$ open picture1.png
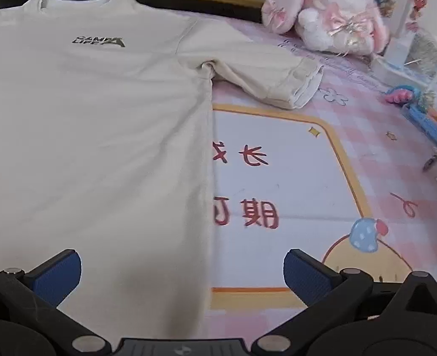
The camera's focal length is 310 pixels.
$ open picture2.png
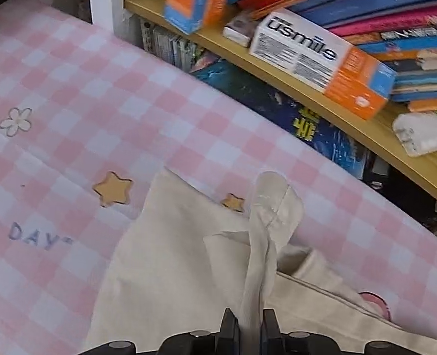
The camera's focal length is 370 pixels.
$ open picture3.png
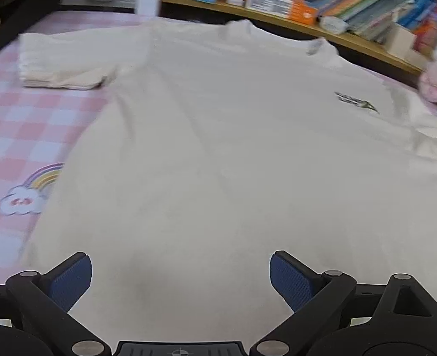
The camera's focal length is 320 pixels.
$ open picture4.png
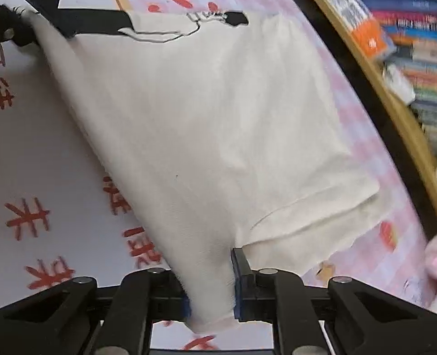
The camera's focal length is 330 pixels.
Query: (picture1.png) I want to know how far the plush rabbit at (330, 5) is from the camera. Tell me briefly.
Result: Maybe 44.9 centimeters.
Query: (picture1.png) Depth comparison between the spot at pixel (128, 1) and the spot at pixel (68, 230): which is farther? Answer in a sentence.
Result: The more distant is the spot at pixel (128, 1).
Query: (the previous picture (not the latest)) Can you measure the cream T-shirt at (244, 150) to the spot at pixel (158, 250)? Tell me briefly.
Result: About 13.6 centimeters apart.
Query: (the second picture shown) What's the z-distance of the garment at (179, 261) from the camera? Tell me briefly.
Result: Maybe 25.9 centimeters.
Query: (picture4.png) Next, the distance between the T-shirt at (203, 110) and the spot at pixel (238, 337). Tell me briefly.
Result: roughly 14.4 centimeters
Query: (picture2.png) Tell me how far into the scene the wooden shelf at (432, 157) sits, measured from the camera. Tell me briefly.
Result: Maybe 37.3 centimeters.
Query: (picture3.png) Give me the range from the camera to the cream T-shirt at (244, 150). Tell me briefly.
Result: Around 30.2 centimeters.
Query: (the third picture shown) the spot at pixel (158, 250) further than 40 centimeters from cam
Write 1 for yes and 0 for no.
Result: 0
